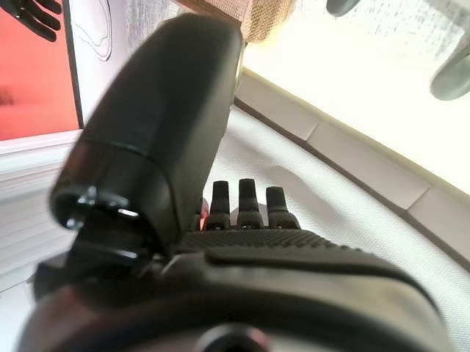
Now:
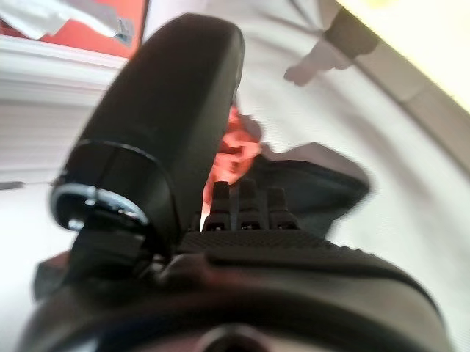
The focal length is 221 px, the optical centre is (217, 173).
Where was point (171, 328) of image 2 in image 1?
on the gripper
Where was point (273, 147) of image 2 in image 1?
hidden
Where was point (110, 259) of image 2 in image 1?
on the gripper
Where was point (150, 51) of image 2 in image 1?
on the gripper
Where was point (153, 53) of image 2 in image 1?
on the gripper
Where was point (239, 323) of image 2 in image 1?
on the gripper
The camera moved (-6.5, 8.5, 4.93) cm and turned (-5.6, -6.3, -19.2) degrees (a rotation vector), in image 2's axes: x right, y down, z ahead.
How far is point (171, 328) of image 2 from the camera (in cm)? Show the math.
Same point in image 1: it moves with the camera, so can't triangulate
Depth by eye ≈ 4.3 cm
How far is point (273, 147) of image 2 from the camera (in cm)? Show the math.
Same point in image 1: hidden, so can't triangulate
Depth by eye ≈ 38.4 cm
